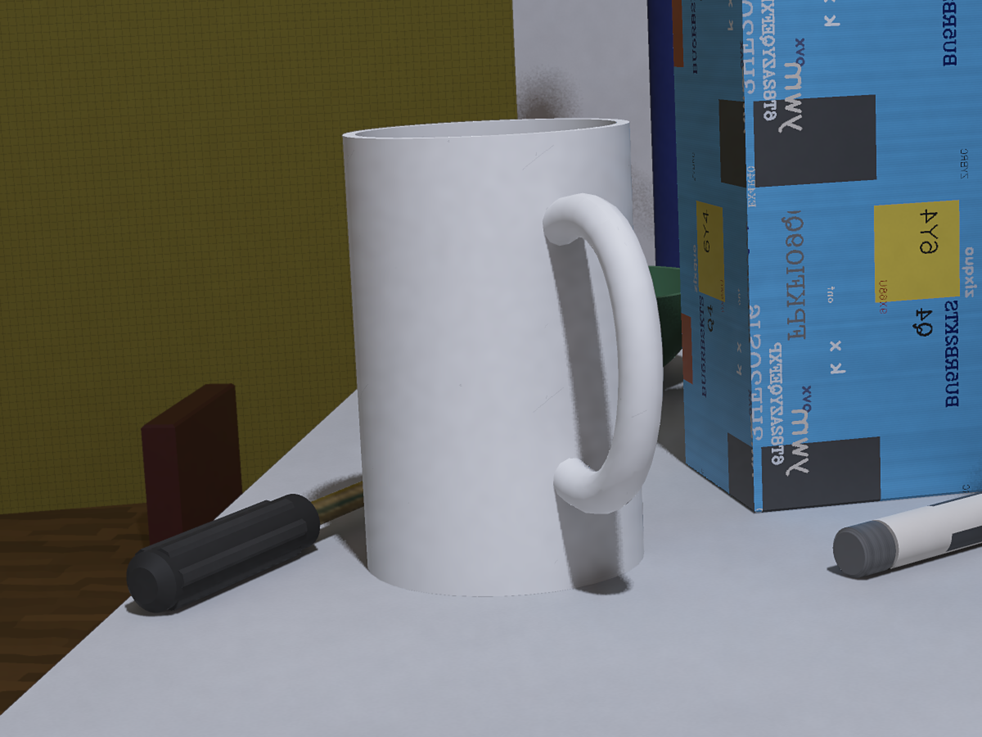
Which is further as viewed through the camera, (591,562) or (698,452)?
(698,452)

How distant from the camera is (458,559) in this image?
0.475m

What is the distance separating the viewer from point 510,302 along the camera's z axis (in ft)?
1.518

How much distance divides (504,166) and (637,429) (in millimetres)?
68

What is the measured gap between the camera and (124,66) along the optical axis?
3.235 metres

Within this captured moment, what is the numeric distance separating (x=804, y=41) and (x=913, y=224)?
58 mm

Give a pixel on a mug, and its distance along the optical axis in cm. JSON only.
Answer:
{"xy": [501, 354], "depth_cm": 46.5}

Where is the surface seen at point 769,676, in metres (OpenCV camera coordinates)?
(0.057, 0.063, 0.409)

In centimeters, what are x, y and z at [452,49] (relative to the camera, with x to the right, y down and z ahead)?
(-6.2, -52.4, 331.0)

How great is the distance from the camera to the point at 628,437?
1.448ft

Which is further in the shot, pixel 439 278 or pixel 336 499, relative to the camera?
pixel 336 499

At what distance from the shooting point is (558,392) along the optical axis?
0.469 m

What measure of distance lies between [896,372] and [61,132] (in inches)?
111.69

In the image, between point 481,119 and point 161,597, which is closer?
point 161,597

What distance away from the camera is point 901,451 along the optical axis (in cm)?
54.6

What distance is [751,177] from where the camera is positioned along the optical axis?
52.5 centimetres

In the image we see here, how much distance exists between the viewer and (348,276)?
334.5 centimetres

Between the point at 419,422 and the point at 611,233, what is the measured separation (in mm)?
69
